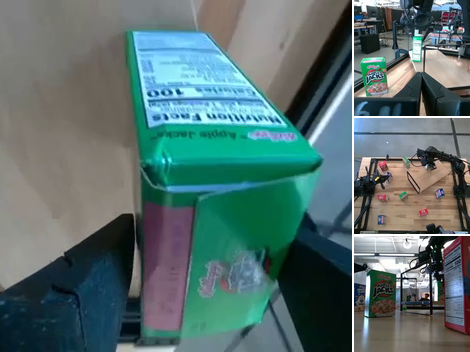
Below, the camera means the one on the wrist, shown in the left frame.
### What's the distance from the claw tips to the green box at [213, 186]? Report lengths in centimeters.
~4.4 cm.

